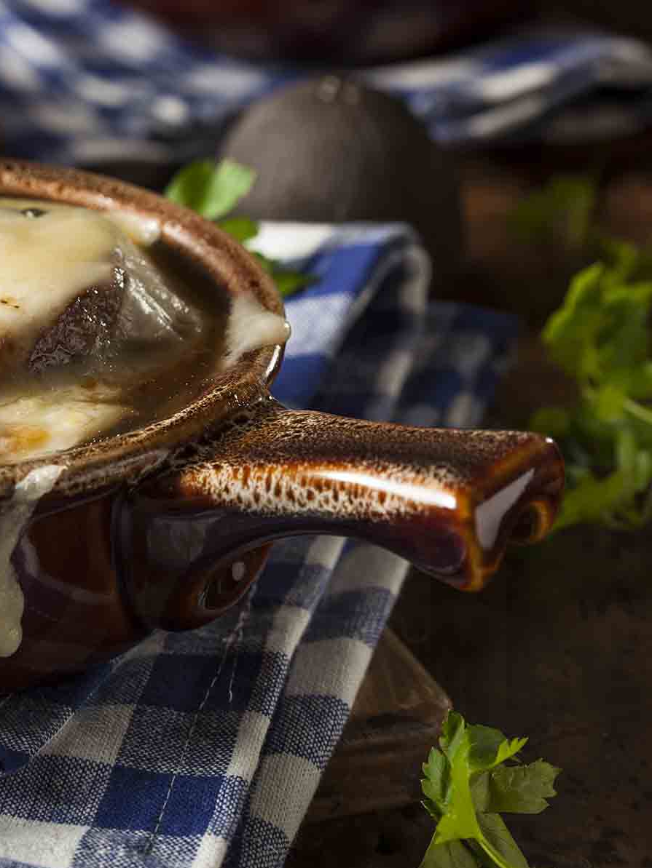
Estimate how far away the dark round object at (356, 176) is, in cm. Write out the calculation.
Edges: (221, 142), (462, 211)
Actual size ≈ 5.4 cm
Apparent size = √((462 - 221)² + (211 - 142)²) = 251 px
Focal length ≈ 2960 px
Distance from the camera = focal length × actual size / apparent size = 2960 × 5.4 / 251 = 63.7 cm
